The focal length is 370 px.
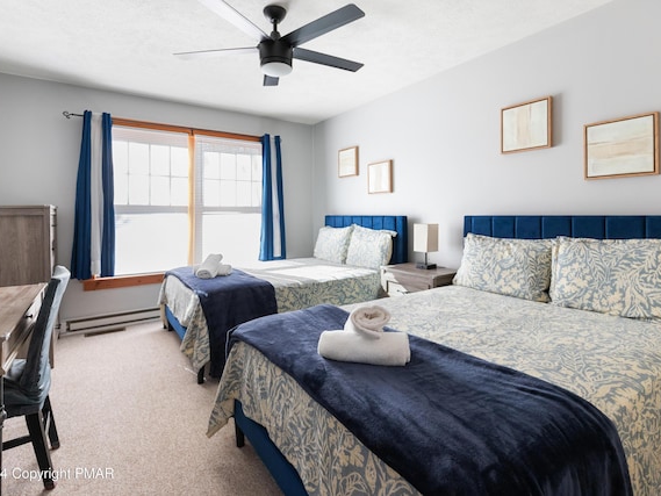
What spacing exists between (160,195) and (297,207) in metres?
1.88

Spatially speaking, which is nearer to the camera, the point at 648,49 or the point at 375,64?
the point at 648,49

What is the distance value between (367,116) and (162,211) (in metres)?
2.79

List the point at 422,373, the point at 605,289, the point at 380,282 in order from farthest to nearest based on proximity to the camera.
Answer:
the point at 380,282, the point at 605,289, the point at 422,373

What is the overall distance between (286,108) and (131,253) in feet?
8.56

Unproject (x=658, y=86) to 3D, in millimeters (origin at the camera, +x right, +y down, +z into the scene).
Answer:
(1990, -981, 2182)

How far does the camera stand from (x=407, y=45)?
2.98 m

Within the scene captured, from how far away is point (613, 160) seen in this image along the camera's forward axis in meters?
2.36

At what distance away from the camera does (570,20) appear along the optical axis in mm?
2553

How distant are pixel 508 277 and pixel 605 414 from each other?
4.88ft

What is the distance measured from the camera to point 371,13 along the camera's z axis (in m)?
2.51

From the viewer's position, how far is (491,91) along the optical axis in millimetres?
3102

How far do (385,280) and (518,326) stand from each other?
1.83 metres

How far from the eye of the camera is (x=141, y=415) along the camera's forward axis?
231cm

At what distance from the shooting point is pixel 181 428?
7.12 ft

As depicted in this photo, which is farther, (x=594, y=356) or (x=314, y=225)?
(x=314, y=225)

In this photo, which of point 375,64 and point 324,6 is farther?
point 375,64

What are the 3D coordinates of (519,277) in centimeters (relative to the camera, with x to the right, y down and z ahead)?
(127, 19, 243)

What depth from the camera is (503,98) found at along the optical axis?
3023mm

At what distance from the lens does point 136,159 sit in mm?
4319

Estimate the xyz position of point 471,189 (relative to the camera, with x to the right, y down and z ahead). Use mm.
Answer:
(1296, -535, 3340)

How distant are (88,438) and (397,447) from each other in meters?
1.99

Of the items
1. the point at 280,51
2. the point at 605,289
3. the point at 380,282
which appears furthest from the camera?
the point at 380,282
